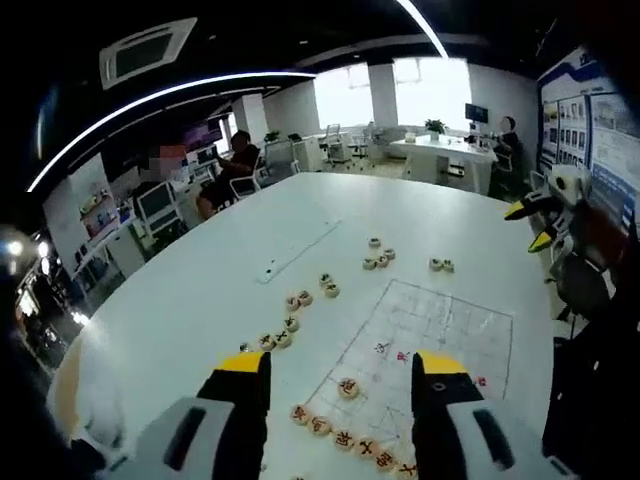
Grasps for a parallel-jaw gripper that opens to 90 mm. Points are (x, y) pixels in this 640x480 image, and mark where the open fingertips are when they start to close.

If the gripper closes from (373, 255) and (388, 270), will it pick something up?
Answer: Yes

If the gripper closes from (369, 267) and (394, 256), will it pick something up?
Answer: No

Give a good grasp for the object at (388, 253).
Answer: [[361, 268], [395, 252]]

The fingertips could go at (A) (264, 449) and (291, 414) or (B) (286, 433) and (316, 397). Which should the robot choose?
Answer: B

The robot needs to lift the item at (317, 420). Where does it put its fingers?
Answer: [[300, 434], [321, 406]]

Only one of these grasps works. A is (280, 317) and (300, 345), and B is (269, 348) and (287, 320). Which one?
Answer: A

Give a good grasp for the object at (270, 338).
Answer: [[259, 351], [300, 317]]

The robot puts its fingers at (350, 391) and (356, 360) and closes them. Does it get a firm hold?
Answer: No

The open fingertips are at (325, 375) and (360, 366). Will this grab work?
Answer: No

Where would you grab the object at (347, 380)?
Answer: [[330, 393], [366, 384]]

